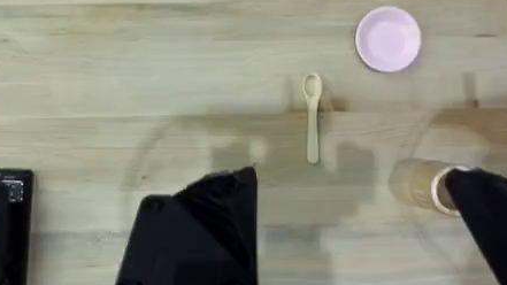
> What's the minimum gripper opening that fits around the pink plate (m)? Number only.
0.08
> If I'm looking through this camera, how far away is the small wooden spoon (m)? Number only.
0.51
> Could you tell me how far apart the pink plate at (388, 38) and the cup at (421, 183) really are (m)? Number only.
0.18
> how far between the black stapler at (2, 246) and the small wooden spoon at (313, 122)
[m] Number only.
0.37
